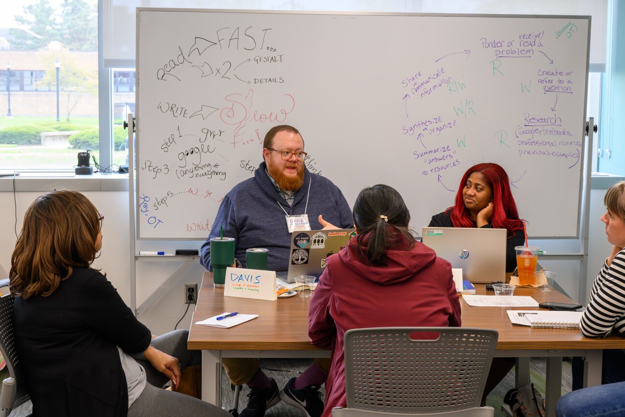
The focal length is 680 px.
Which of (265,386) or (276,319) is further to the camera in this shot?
(265,386)

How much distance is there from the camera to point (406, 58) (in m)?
3.83

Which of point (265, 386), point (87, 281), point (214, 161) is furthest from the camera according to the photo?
point (214, 161)

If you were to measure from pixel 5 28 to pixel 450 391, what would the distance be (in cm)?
371

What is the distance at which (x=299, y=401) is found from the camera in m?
3.10

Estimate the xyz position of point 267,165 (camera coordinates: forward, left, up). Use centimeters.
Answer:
(343, 22, 22)

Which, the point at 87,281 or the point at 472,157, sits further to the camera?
the point at 472,157

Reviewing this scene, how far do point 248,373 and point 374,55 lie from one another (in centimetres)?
191

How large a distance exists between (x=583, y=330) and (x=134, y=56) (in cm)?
293

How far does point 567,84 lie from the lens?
12.8 feet

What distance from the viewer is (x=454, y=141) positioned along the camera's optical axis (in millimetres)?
3891

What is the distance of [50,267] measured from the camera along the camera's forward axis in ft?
6.27

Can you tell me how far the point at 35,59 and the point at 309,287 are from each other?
2656mm

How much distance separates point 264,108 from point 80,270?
201 centimetres

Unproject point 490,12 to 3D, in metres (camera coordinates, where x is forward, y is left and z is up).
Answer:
(4.14, -1.10, 1.20)

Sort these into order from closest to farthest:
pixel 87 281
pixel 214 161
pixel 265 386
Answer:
1. pixel 87 281
2. pixel 265 386
3. pixel 214 161

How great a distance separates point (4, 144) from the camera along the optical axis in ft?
14.2

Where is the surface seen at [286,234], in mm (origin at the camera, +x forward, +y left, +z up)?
(3315, 127, -128)

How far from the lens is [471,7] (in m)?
4.12

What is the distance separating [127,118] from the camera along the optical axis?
3.87 m

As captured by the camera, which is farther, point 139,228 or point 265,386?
point 139,228

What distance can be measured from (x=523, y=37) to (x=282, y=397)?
240cm

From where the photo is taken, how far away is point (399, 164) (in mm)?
3890
